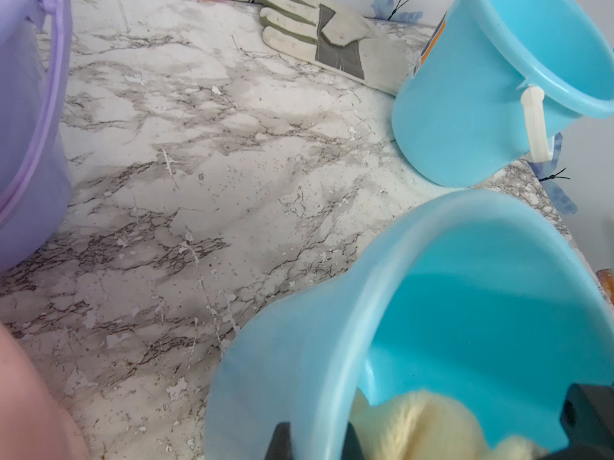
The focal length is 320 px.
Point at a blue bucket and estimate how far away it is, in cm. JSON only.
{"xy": [476, 77], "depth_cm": 32.3}
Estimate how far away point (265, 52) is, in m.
0.437
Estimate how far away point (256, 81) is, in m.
0.410
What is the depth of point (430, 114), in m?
0.388
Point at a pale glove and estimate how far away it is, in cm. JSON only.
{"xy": [313, 29], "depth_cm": 47.9}
